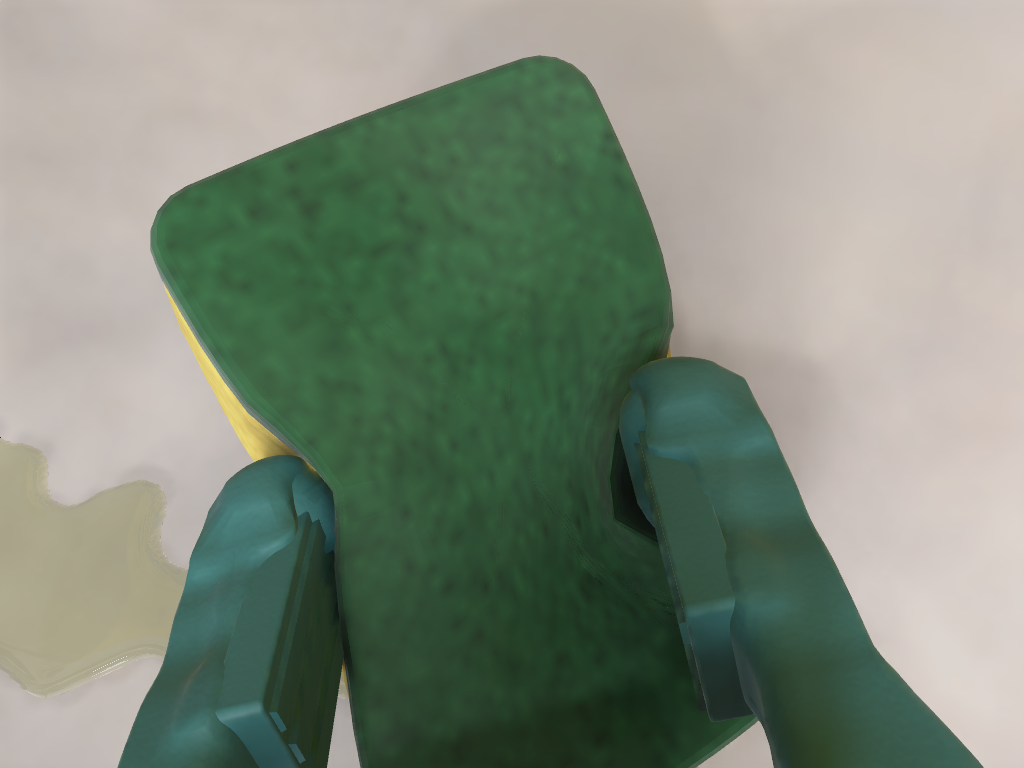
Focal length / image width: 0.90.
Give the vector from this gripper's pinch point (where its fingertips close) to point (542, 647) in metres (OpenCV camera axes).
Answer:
(0.007, 0.020, -0.006)

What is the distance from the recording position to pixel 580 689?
0.116 metres

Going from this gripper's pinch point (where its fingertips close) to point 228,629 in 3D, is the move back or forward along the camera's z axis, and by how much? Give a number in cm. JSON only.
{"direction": "back", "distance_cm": 2.3}

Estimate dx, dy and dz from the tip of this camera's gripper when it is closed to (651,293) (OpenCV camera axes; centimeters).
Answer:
(2.2, -2.5, 0.0)

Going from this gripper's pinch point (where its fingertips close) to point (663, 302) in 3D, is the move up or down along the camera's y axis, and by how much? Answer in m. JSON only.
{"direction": "up", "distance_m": 0.024}

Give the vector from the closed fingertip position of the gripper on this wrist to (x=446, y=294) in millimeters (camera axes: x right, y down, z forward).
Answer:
(-5, -25, -2)

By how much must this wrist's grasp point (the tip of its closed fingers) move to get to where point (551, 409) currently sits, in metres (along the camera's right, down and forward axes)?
(0.009, -0.010, -0.001)

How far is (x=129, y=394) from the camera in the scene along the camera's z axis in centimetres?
19.4

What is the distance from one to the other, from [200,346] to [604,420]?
2.12 inches

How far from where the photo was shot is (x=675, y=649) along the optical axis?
116 millimetres

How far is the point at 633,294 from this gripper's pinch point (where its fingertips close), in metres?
0.032

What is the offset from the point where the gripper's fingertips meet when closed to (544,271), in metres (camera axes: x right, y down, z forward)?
(0.008, -0.028, 0.001)

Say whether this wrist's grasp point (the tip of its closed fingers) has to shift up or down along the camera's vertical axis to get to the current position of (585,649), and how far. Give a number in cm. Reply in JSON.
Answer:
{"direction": "down", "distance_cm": 2.0}

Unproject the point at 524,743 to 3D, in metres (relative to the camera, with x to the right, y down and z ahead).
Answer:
(0.002, 0.044, 0.114)

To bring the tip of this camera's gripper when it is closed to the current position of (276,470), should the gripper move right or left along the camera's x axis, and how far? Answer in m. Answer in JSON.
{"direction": "left", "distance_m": 0.026}

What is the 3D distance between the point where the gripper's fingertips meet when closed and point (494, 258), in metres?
0.030

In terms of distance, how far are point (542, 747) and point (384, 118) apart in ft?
0.274

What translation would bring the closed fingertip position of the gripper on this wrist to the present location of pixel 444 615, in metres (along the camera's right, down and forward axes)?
(-0.005, 0.015, -0.009)

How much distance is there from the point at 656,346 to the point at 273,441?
52mm

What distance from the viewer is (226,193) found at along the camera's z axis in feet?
0.382
